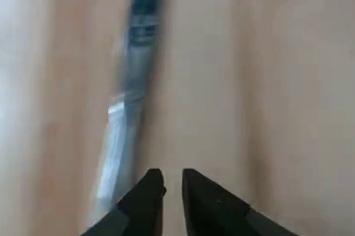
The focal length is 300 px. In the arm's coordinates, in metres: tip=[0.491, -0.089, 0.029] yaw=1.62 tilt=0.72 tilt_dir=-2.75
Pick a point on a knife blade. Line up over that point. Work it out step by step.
Knife blade: pixel (126, 108)
Where the gripper would land: (188, 192)
Gap right in the picture: about -0.029 m
Gap up in the picture: about 0.043 m
Picture right, in the arm's axes = (cos(yaw), sin(yaw)) = (cos(1.62), sin(1.62)) = (-0.049, 0.999)
Picture up, in the arm's axes = (-sin(yaw), cos(yaw)) = (-0.999, -0.049)
Move = gap right * picture right + gap up * picture up = -0.029 * (-0.049, 0.999) + 0.043 * (-0.999, -0.049) = (-0.042, -0.031) m
Goal = tip + move = (0.491, -0.089) + (-0.042, -0.031) = (0.449, -0.120) m
Length of the move = sqrt((-0.042)^2 + (-0.031)^2) = 0.052 m
Lined up already (within 0.02 m)? 0.052 >= 0.02, so no
